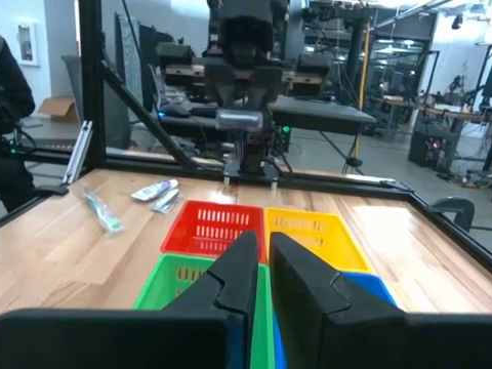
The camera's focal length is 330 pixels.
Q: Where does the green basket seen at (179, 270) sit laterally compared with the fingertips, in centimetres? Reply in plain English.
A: My estimate is 7.2cm left.
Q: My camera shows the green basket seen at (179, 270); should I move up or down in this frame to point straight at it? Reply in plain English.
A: Head down to aim at the green basket seen at (179, 270).
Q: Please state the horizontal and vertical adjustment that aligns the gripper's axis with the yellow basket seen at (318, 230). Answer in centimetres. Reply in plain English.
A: Aligning the claw with the yellow basket seen at (318, 230) in the gripper's frame takes 10.5cm right and 17.7cm down.
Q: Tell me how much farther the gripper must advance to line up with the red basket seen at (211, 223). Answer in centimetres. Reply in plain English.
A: About 34.4cm, forward only.
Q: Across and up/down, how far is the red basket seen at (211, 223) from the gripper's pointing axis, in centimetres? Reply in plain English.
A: To center the red basket seen at (211, 223) on the tool axis, the gripper moves 5.1cm left and 16.8cm down.
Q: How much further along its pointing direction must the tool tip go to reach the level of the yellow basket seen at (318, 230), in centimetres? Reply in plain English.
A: 34.1cm along the approach axis.
